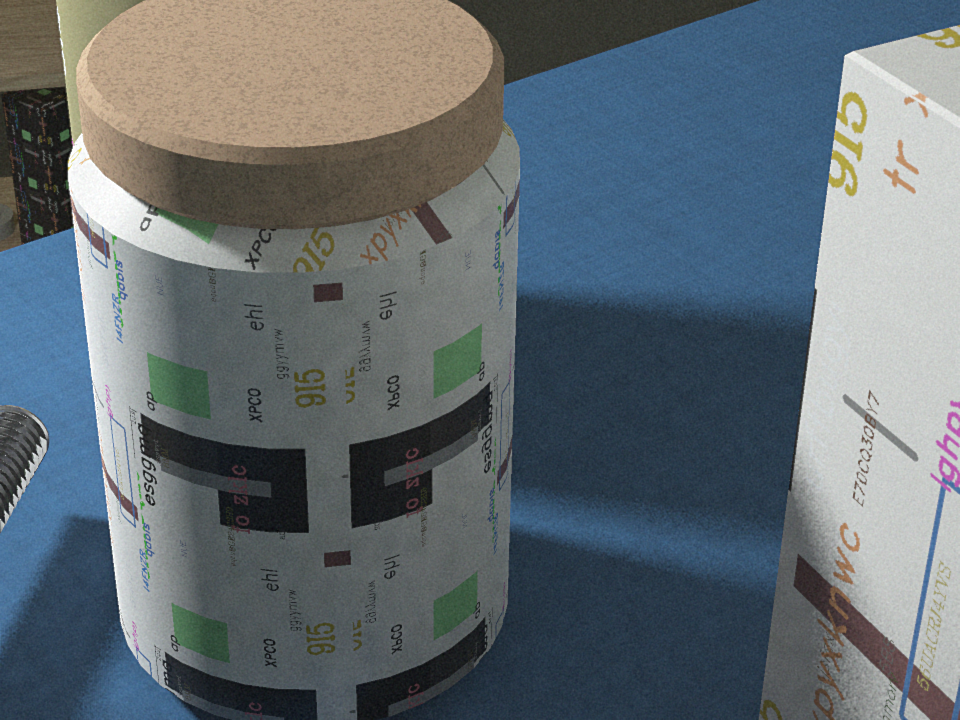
Question: Is the jar seen at (301, 345) in front of the spot at pixel (168, 690), as seen from the camera?
Answer: yes

Question: Compute the norm of the vector from the spot at pixel (168, 690) to the spot at pixel (106, 551). Report lengths in cm.
Answer: 5.3 cm

Question: which one is more distant the spot at pixel (253, 19) or the spot at pixel (106, 551)
Answer: the spot at pixel (106, 551)

Question: From this vantage point, how far off is the spot at pixel (294, 333), in cm?
Answer: 32.4 cm

Question: Find the distance between the spot at pixel (757, 188) and the camera. Report lengths in cm.
Answer: 56.3 cm

